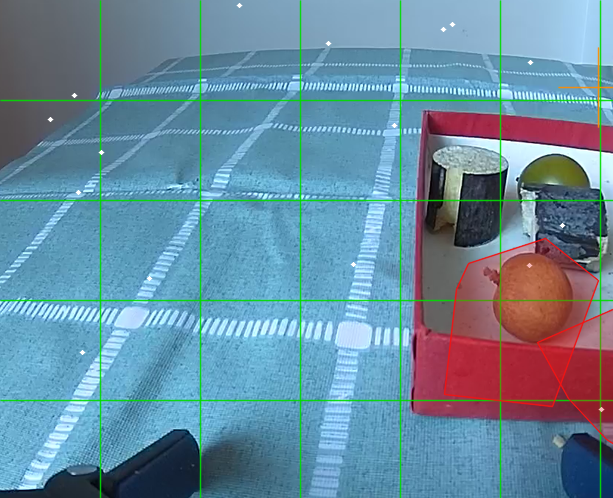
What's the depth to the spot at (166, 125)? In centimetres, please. 41.2 centimeters
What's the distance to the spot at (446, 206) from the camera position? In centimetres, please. 22.7 centimeters
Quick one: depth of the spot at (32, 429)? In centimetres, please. 16.2 centimeters
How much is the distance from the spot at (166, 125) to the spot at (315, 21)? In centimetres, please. 43.0 centimeters
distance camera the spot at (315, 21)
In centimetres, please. 75.3 centimeters
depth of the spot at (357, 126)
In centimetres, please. 37.2 centimeters
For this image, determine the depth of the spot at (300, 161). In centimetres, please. 32.1 centimeters
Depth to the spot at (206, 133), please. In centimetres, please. 38.2 centimeters
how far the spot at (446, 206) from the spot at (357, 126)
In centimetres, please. 16.2 centimeters
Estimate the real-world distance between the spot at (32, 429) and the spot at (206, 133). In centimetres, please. 26.2 centimeters
